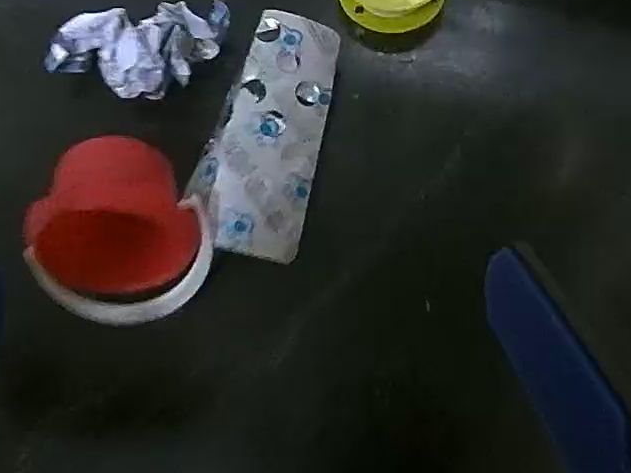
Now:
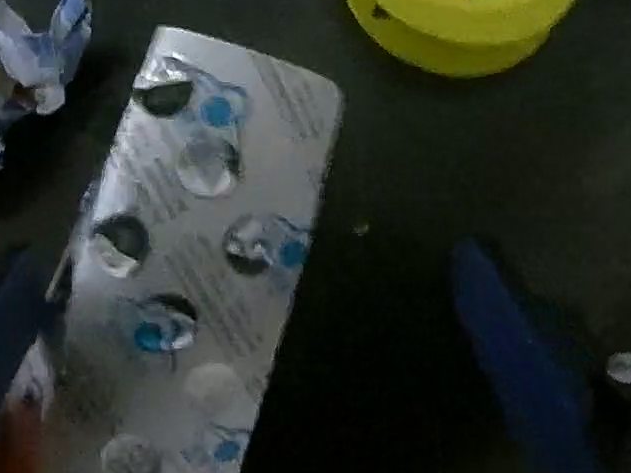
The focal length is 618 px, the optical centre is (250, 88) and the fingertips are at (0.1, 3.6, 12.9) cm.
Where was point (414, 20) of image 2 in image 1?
[368, 5]
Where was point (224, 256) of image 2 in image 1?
[296, 97]
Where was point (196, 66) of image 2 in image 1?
[279, 23]
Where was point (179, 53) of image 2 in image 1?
[272, 18]
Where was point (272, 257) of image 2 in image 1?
[316, 99]
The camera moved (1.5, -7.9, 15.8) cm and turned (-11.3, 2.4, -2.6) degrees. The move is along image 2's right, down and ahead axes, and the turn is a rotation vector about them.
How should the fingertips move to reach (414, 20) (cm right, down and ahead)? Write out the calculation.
Same point in image 1: (368, 5)
Lens distortion: small
With the camera's turn undone = (368, 5) rotated by (11.3, -2.4, 2.6) degrees = (353, -118)
Shift in y = -118 - 20 = -138 px
Pixels from centre = -118 - 88 = -206 px
Depth = (focal length * move down - pixels from centre * move ahead) / shift = (618 * (-7.9) - (-206) * 15.8) / (-138) = (-4882.2 - (-3254.8)) / (-138) = -1627.4 / (-138) = 11.8 cm
Right of the camera = (x - centre x) * depth / focal length = (414 - 250) * 11.8 / 618 = 3.1 cm
Down from the camera = (y - centre y) * depth / focal length = (20 - 88) * 11.8 / 618 = -1.3 cm
Offset = (right, down, depth) - fingertips = (3.1, -1.3, 11.8) - (0.1, 3.6, 12.9) = (3.0, -4.9, -1.1) cm
Between the fingers? no
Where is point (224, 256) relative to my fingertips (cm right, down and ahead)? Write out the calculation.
Same point in image 1: (296, 97)
Lens distortion: small
With the camera's turn undone = (296, 97) rotated by (11.3, -2.4, 2.6) degrees = (273, -24)
Shift in y = -24 - 256 = -280 px
Pixels from centre = -24 - 88 = -112 px
Depth = (focal length * move down - pixels from centre * move ahead) / shift = (618 * (-7.9) - (-112) * 15.8) / (-280) = (-4882.2 - (-1769.6)) / (-280) = -3112.6 / (-280) = 11.1 cm
Right of the camera = (x - centre x) * depth / focal length = (224 - 250) * 11.1 / 618 = -0.5 cm
Down from the camera = (y - centre y) * depth / focal length = (256 - 88) * 11.1 / 618 = 3.0 cm
Offset = (right, down, depth) - fingertips = (-0.5, 3.0, 11.1) - (0.1, 3.6, 12.9) = (-0.6, -0.6, -1.8) cm
Between the fingers? yes
